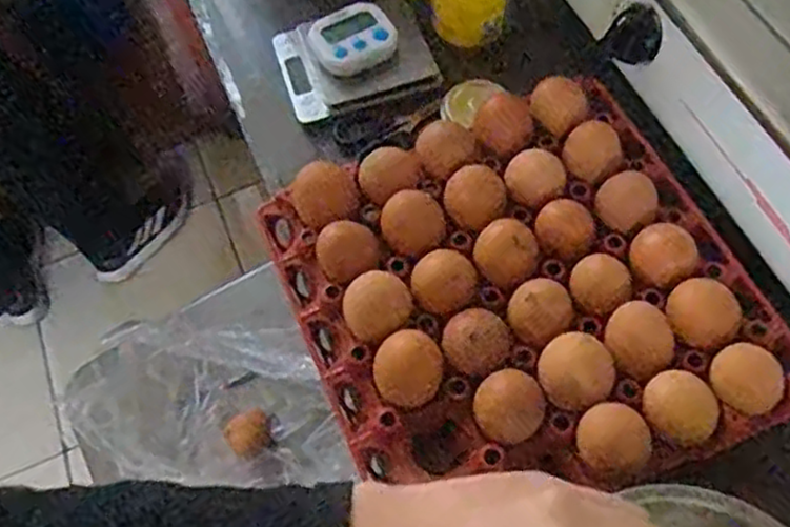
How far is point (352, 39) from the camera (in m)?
0.65
